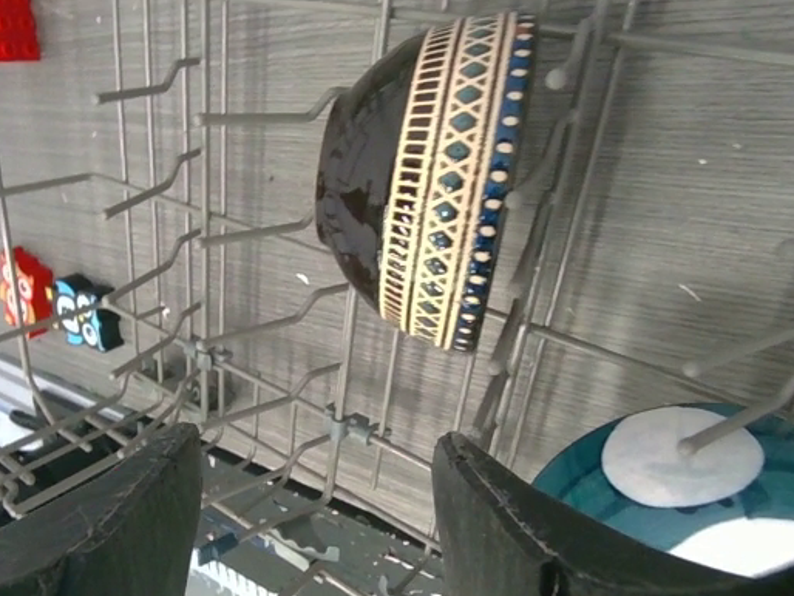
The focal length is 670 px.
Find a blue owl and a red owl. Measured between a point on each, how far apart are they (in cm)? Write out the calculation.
Blue owl: at (88, 329), depth ≈ 51.3 cm
Red owl: at (34, 275), depth ≈ 54.2 cm
Gap across the image ≈ 7.1 cm
Depth gap = 54.2 - 51.3 = 2.9 cm
Straight-line distance = √(gap across the image² + depth gap²) = √(7.1² + 2.9²) = 7.7 cm
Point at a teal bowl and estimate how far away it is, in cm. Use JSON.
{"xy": [776, 504], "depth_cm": 16.7}
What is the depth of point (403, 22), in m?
0.297
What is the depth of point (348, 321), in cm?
36.0
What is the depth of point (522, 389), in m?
0.327
